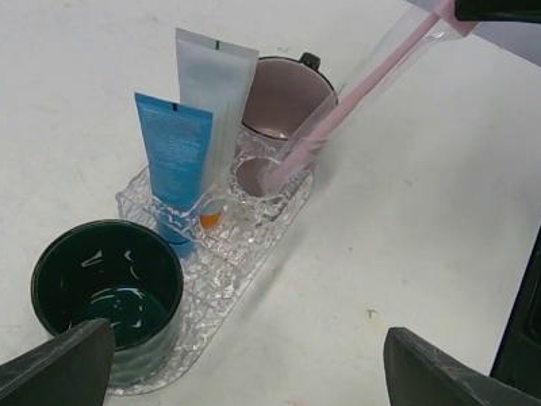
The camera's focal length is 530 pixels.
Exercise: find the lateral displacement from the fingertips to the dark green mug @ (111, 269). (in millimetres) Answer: 103 left
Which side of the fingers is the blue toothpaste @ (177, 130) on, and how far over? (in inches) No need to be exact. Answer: 2 left
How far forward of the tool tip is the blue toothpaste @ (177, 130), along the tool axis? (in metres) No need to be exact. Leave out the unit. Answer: 0.18
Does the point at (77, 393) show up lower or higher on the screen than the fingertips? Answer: lower
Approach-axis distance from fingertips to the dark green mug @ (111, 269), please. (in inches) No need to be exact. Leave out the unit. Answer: 6
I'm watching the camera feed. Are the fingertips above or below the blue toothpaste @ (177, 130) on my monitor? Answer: below
